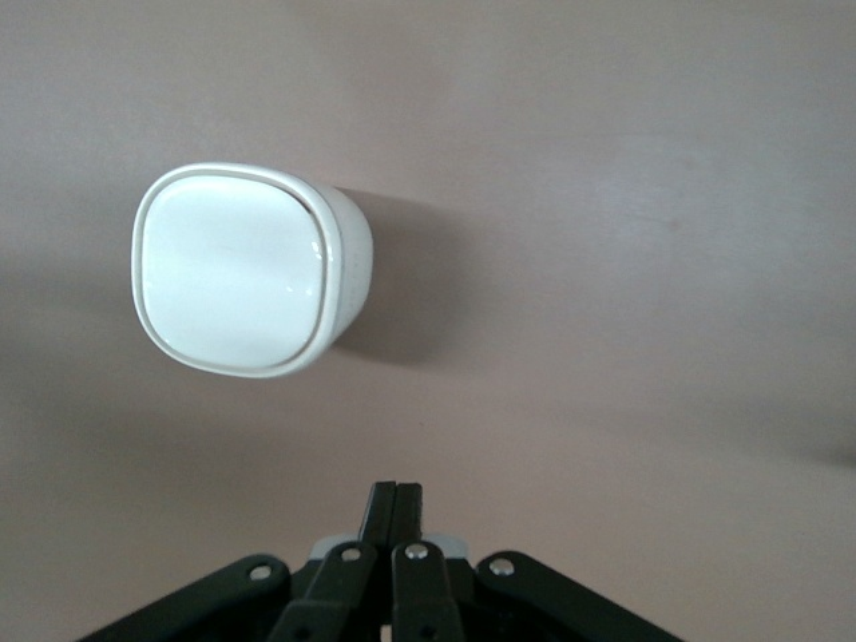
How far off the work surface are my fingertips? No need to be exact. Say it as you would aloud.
twenty-nine centimetres
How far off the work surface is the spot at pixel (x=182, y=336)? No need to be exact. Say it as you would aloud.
fourteen centimetres
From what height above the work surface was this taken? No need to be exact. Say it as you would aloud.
forty-three centimetres
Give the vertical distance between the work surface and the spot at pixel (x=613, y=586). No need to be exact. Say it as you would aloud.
zero centimetres
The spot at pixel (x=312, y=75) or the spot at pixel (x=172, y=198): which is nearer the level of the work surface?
the spot at pixel (x=312, y=75)
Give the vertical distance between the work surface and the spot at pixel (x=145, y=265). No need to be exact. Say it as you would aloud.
fourteen centimetres
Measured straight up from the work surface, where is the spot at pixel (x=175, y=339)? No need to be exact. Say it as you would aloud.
fourteen centimetres
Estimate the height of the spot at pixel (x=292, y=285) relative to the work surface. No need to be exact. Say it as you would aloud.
fourteen centimetres
